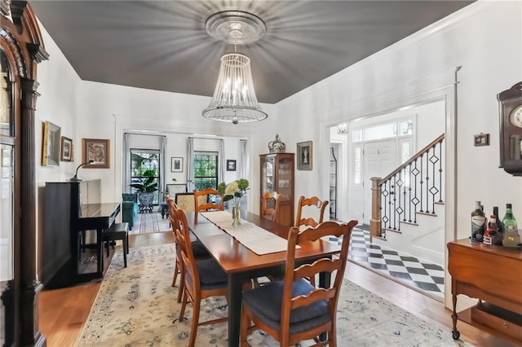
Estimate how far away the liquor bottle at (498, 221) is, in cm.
191.5
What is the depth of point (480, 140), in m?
2.19
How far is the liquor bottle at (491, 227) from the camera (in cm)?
190.8
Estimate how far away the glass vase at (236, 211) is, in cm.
254.9
